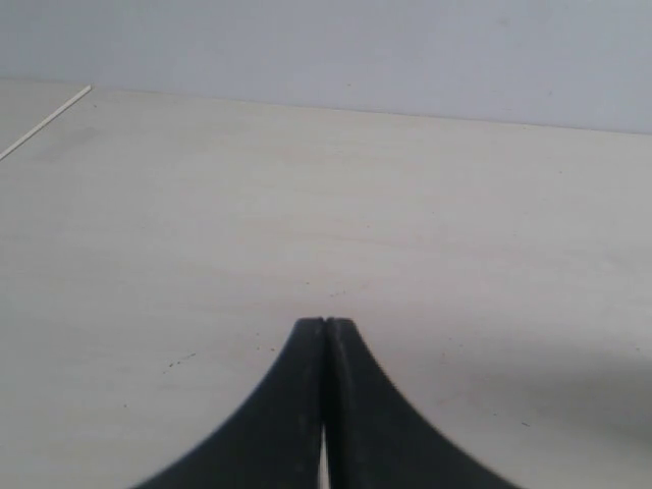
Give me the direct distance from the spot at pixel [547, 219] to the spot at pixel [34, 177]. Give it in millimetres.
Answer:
490 mm.
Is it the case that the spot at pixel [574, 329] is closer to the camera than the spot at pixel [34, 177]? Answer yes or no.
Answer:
Yes.
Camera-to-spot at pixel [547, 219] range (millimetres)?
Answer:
475 mm.
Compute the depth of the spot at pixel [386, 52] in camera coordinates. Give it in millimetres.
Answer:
609 mm.
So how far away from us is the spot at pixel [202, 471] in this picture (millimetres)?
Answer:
60 mm.
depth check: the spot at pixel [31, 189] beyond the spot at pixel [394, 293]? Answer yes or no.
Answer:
Yes.
